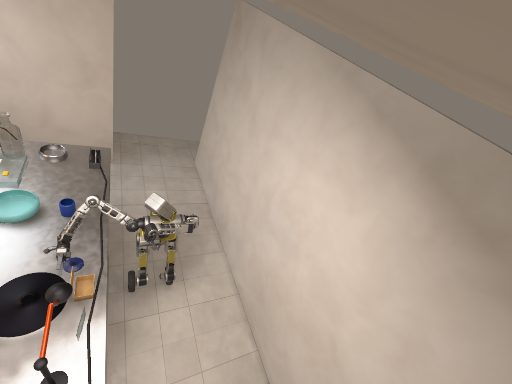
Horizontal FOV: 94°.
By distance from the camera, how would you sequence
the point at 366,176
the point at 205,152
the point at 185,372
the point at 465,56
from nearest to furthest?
the point at 465,56
the point at 366,176
the point at 185,372
the point at 205,152

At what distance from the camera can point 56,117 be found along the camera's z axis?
296.9 centimetres

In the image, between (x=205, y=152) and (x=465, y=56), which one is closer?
(x=465, y=56)

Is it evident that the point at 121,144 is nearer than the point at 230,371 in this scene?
No

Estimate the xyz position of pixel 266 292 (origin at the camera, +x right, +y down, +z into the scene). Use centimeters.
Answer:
(10.3, 98.6, 234.3)

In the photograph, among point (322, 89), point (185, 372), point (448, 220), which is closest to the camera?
point (448, 220)

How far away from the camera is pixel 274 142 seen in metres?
2.238

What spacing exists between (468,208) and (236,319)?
236.3 cm

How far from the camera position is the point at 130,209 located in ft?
10.388

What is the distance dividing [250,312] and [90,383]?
63.55 inches

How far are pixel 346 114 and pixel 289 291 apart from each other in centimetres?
146.9

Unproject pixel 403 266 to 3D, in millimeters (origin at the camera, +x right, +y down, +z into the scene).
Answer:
(767, 387, 1241)

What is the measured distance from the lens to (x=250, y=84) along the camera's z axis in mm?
2636

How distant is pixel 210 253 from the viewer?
3117 mm

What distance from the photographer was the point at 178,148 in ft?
15.020

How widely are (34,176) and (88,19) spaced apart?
1711 millimetres

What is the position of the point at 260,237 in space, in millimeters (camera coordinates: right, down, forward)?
(46, 465, 2443)

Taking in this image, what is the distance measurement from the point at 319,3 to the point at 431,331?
1.465m

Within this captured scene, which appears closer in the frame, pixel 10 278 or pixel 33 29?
pixel 10 278

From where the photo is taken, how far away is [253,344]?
8.184ft

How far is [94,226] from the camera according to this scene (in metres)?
1.904

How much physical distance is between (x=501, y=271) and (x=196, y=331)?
2.392 m

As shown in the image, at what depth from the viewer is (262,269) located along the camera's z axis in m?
2.407
